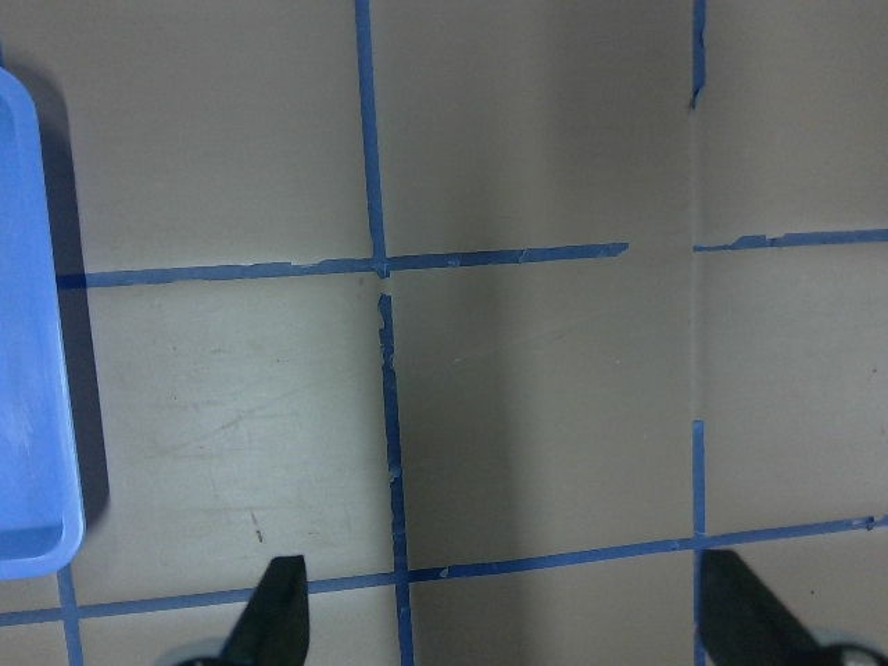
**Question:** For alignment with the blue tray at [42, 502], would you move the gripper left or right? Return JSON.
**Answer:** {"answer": "left"}

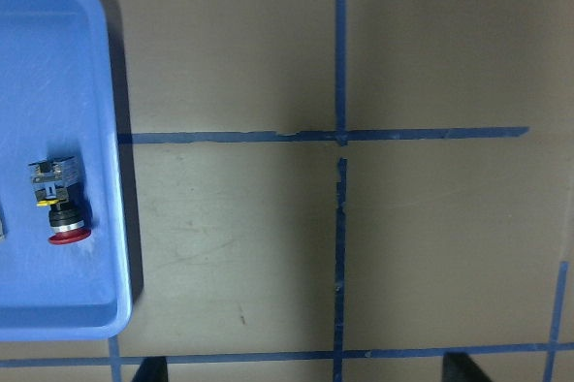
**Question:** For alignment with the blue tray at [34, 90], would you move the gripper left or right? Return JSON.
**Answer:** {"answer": "left"}

